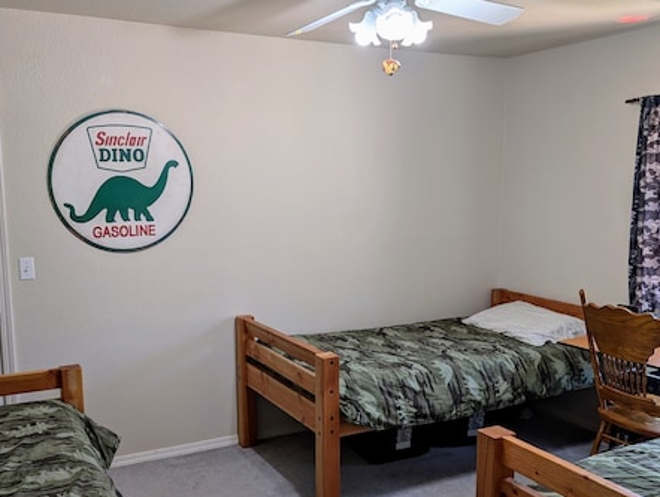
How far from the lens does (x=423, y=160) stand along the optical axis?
14.1 ft

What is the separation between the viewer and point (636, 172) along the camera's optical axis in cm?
361

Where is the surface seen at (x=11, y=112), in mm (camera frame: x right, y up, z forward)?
(-1571, 667, 3129)

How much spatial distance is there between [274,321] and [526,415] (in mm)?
1702

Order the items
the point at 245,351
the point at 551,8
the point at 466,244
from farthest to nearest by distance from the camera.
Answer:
the point at 466,244 > the point at 245,351 > the point at 551,8

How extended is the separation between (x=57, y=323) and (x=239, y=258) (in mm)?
1052

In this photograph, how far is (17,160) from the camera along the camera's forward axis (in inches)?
124

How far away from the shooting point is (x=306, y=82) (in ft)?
12.7

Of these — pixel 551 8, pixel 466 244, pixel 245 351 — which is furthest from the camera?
pixel 466 244

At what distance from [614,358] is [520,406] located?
3.39 ft

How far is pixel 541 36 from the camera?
3.77 m

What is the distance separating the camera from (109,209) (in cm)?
338

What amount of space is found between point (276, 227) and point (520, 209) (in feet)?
5.88

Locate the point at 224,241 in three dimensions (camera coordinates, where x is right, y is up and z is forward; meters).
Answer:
(-0.61, 0.04, 3.67)

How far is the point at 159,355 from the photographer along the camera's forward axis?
139 inches

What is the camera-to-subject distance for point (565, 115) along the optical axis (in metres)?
4.10

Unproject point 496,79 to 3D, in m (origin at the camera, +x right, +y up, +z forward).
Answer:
(1.18, 1.19, 4.53)

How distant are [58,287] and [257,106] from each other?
4.92 ft

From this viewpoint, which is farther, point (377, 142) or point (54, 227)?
point (377, 142)

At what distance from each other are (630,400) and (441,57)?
8.26 feet

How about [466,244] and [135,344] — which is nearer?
[135,344]

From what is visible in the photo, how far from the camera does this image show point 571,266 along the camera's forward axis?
161 inches
